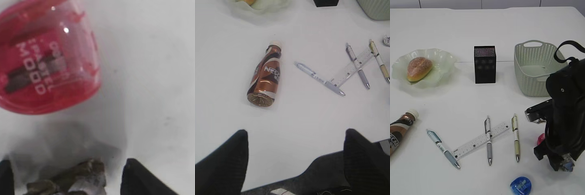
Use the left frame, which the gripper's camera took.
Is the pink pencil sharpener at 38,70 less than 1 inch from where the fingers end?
No
